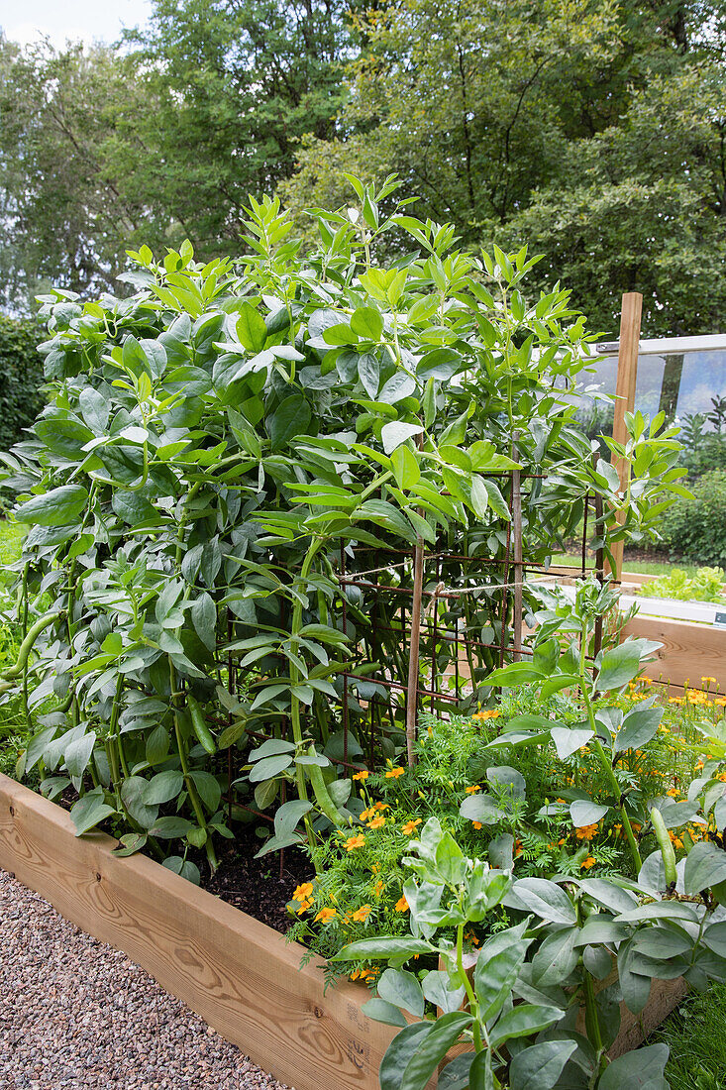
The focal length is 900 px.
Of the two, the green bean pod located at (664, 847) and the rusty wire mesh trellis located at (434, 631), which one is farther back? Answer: the rusty wire mesh trellis
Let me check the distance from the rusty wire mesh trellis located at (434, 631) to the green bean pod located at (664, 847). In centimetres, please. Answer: 58.1cm
